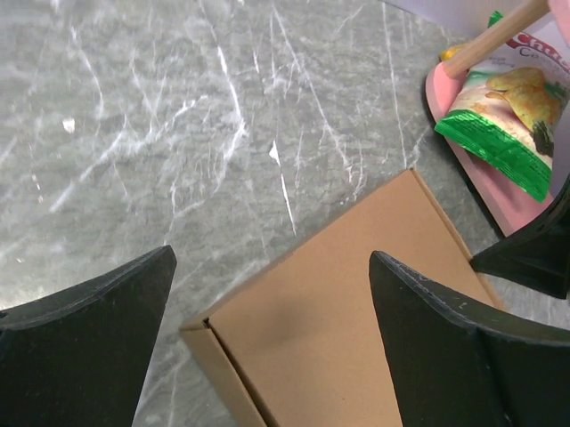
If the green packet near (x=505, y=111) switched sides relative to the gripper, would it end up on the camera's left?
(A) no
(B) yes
B
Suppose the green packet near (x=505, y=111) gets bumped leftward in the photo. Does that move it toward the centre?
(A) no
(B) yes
B
